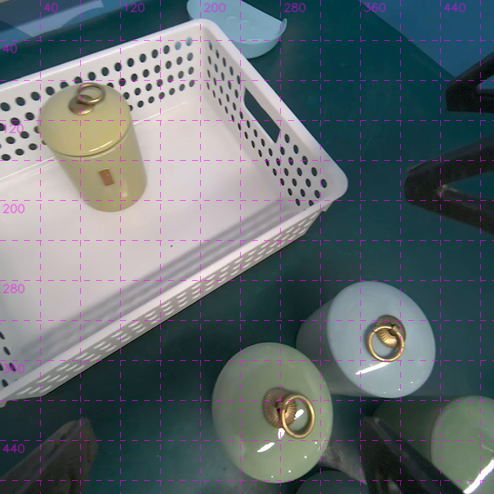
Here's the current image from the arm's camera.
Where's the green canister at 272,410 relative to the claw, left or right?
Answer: right
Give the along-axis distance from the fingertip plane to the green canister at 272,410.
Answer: 5 cm
